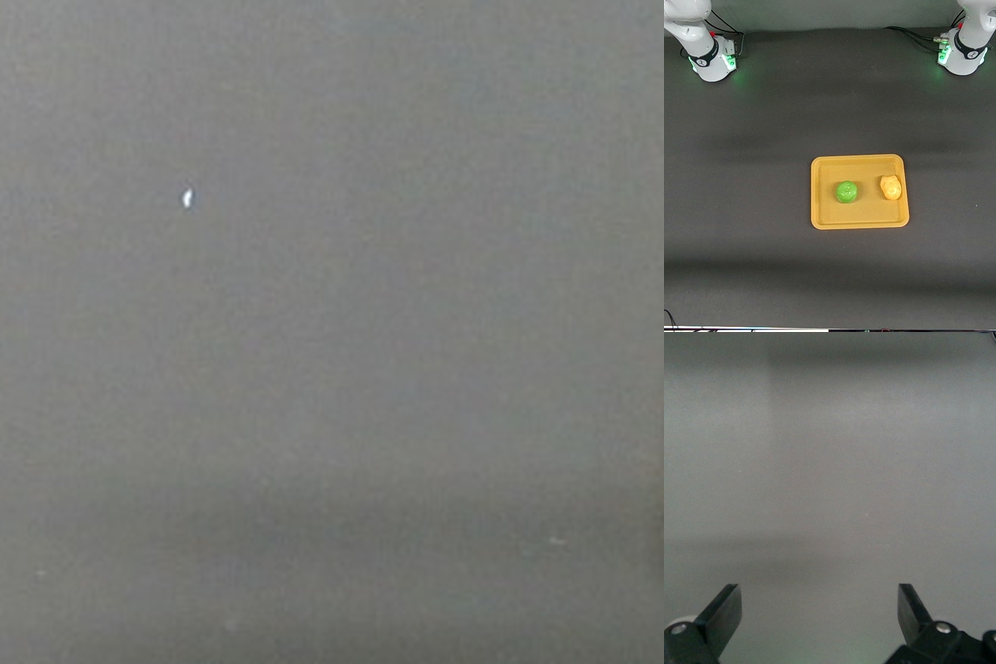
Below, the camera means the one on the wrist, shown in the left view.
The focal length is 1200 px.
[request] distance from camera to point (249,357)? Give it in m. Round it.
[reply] 0.55
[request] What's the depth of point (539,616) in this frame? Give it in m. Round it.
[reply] 0.59
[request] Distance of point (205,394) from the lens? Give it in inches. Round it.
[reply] 22
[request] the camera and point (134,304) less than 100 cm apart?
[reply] yes
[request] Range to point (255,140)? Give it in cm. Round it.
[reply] 54
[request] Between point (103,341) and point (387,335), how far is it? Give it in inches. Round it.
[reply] 5
